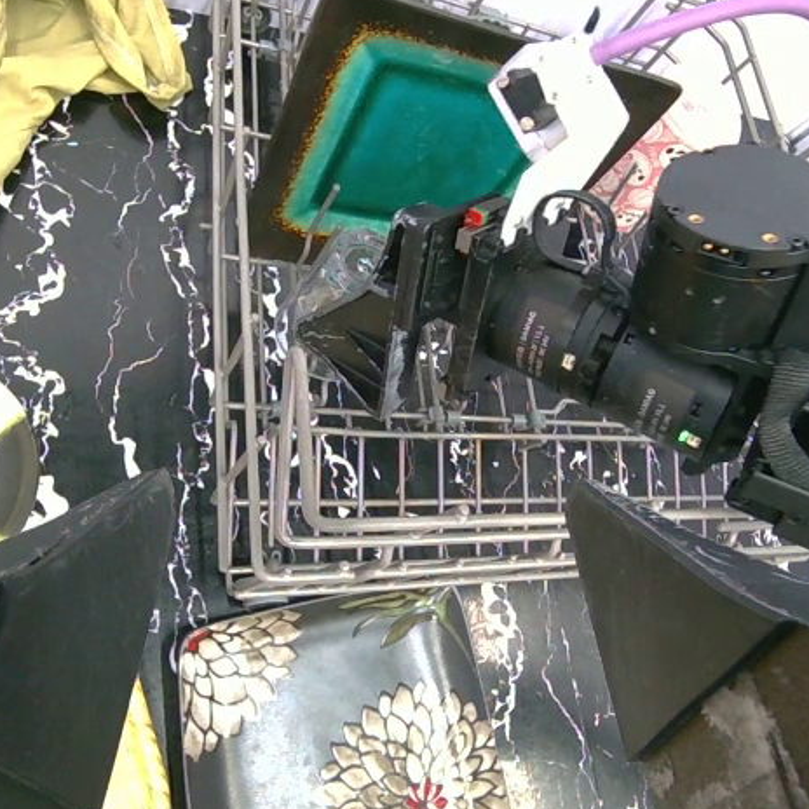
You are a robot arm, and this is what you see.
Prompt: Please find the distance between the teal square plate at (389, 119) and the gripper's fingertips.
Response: Measured from the fingertips, the teal square plate at (389, 119) is 11.7 in away.

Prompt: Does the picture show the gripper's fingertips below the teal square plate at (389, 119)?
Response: Yes.

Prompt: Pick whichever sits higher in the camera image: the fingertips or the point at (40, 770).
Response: The fingertips are higher in the camera image.

